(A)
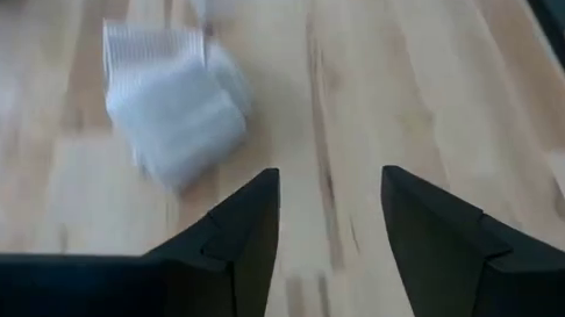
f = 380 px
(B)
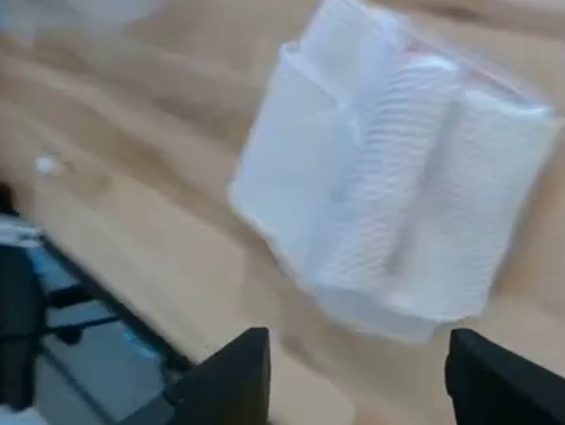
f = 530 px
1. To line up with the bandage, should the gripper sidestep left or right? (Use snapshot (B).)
right
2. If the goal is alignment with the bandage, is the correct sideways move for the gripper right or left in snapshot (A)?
left
